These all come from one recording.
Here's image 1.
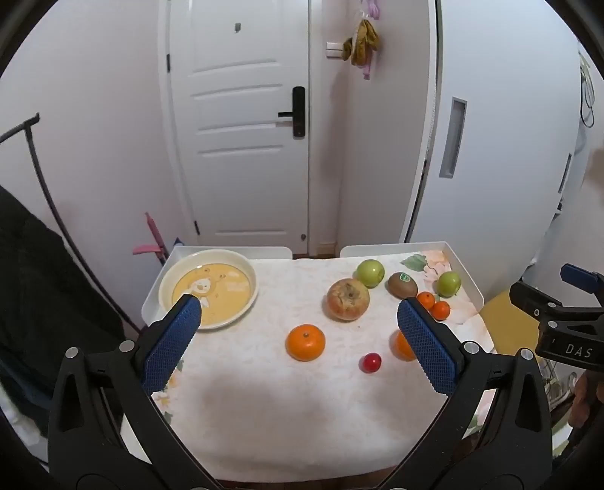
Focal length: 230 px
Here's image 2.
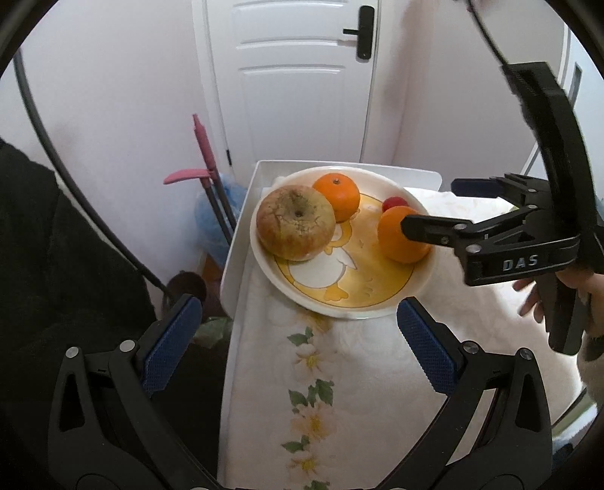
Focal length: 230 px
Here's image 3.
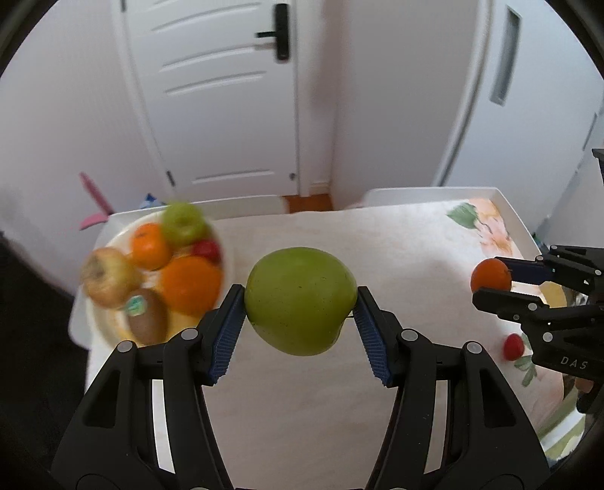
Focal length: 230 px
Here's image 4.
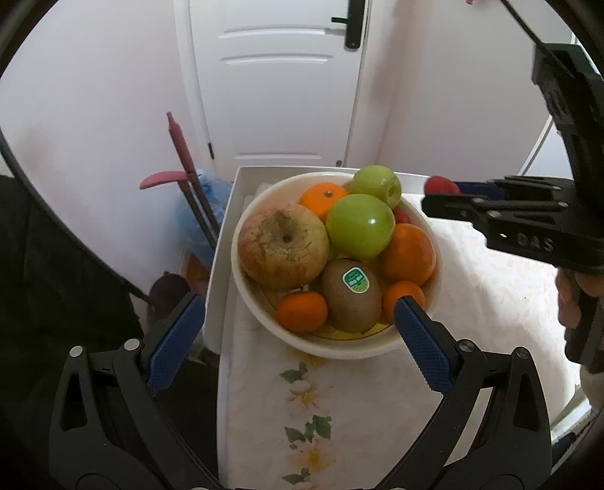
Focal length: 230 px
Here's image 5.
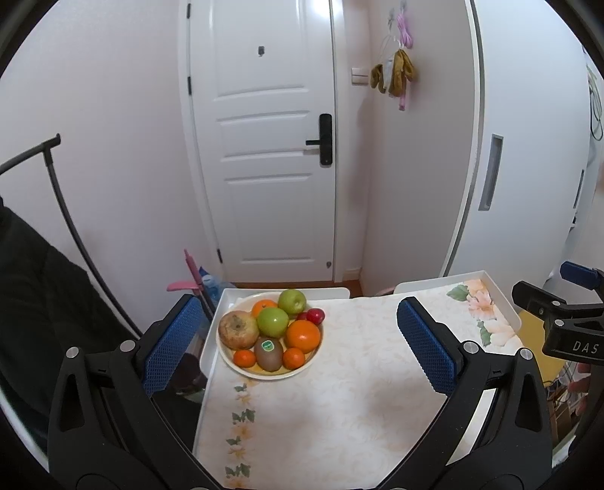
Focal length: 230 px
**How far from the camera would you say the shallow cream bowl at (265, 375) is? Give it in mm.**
Looking through the camera, the shallow cream bowl at (265, 375) is about 312 millimeters away.

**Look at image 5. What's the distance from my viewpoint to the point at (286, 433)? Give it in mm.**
The range from the camera to the point at (286, 433) is 240 millimeters.

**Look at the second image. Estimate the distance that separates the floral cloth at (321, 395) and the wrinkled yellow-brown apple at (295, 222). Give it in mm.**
The wrinkled yellow-brown apple at (295, 222) lies at a distance from the floral cloth at (321, 395) of about 145 millimeters.

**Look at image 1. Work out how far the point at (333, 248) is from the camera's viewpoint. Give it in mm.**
The point at (333, 248) appears at a camera distance of 1539 millimeters.

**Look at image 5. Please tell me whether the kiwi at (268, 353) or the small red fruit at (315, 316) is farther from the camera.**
Seen from the camera, of the kiwi at (268, 353) and the small red fruit at (315, 316) the further one is the small red fruit.

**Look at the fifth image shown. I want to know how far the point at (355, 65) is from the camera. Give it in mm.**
The camera sees the point at (355, 65) at a depth of 891 millimeters.

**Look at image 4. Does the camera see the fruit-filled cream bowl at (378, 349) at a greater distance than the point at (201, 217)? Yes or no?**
no

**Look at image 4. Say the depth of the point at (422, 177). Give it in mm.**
The point at (422, 177) is at a depth of 264 millimeters.

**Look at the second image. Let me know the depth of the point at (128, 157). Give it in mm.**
Measured from the camera, the point at (128, 157) is 496 millimeters away.

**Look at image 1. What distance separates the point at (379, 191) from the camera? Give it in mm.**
The camera is separated from the point at (379, 191) by 720 millimeters.

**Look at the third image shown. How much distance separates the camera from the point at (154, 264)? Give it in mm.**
From the lens, the point at (154, 264) is about 233 millimeters away.

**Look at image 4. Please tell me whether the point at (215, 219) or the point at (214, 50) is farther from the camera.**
Between the point at (215, 219) and the point at (214, 50), the object deeper in the scene is the point at (214, 50).

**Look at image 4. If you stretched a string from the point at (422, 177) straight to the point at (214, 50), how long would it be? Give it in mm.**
The distance from the point at (422, 177) to the point at (214, 50) is 994 millimeters.

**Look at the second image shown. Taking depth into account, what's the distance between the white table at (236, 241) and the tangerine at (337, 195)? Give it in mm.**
The estimated distance from the tangerine at (337, 195) to the white table at (236, 241) is 112 millimeters.

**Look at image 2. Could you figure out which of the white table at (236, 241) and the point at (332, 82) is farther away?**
Comparing the white table at (236, 241) with the point at (332, 82), the object at greater depth is the point at (332, 82).

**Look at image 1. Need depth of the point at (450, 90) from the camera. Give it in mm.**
Seen from the camera, the point at (450, 90) lies at a depth of 348 millimeters.

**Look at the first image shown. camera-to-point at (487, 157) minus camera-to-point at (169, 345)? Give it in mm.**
With the point at (169, 345) set to zero depth, the point at (487, 157) sits at 363 millimeters.

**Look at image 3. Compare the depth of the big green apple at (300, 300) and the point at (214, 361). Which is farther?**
Of the big green apple at (300, 300) and the point at (214, 361), the camera is farther from the big green apple at (300, 300).

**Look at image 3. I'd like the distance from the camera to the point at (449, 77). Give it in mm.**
The distance from the camera to the point at (449, 77) is 264 millimeters.

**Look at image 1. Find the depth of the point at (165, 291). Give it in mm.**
Along the camera's viewing axis, the point at (165, 291) is 384 millimeters out.

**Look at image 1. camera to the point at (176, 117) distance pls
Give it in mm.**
The estimated depth of the point at (176, 117) from the camera is 1025 millimeters.

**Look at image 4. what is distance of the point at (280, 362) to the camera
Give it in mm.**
Seen from the camera, the point at (280, 362) lies at a depth of 162 millimeters.

